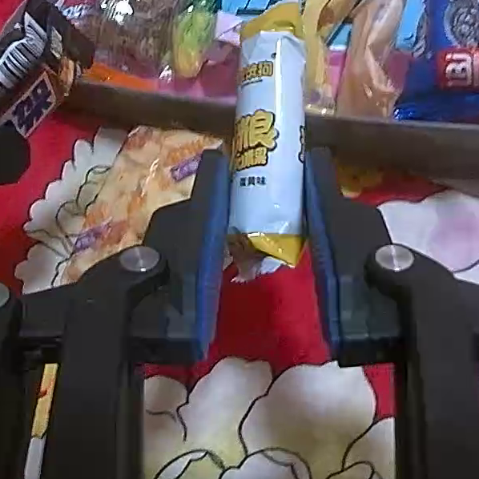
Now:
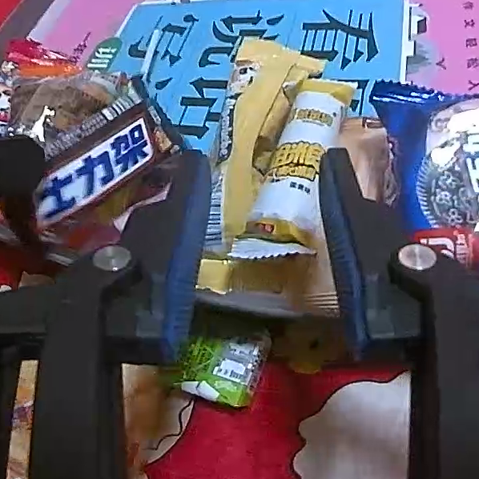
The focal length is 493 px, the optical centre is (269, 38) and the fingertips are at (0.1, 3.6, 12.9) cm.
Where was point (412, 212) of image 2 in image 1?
[439, 37]
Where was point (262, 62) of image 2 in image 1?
out of view
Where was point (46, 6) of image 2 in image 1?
out of view
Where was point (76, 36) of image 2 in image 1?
out of view
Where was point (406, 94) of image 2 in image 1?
out of view
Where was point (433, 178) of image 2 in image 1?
[456, 15]
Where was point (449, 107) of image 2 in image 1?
out of view
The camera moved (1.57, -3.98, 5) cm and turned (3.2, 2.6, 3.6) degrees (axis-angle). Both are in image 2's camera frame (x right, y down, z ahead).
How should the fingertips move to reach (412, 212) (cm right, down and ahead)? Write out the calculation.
Match in image 1: (439, 37)
Lens distortion: too large to triangulate
Depth by eye ≈ 11.8 cm
Right of the camera ≈ 3.7 cm
Down from the camera ≈ 4.5 cm
From the fingertips = (right, down, depth) - fingertips = (3.7, 4.5, 11.8) - (0.1, 3.6, 12.9) = (3.6, 0.9, -1.1) cm
Between the fingers? maybe
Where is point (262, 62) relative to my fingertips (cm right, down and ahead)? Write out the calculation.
Match in image 1: out of view, so can't triangulate
Depth by eye ≈ 21.1 cm
Right of the camera = (x - centre x) * depth / focal length = (262 - 269) * 21.1 / 493 = -0.3 cm
Down from the camera = (y - centre y) * depth / focal length = (62 - 38) * 21.1 / 493 = 1.0 cm
From the fingertips = (right, down, depth) - fingertips = (-0.3, 1.0, 21.1) - (0.1, 3.6, 12.9) = (-0.4, -2.6, 8.2) cm
Between the fingers? no
